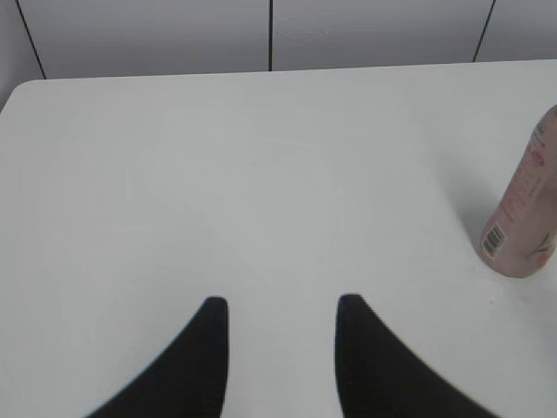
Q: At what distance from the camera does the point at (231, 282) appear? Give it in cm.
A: 37.5 cm or so.
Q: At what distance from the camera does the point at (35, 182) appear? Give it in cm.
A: 45.1 cm or so.
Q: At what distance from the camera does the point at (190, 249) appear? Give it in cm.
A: 39.9 cm or so.
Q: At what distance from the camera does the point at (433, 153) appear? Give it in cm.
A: 50.1 cm or so.
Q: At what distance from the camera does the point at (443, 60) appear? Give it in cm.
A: 70.4 cm or so.
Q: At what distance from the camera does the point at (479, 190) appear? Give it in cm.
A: 46.0 cm or so.
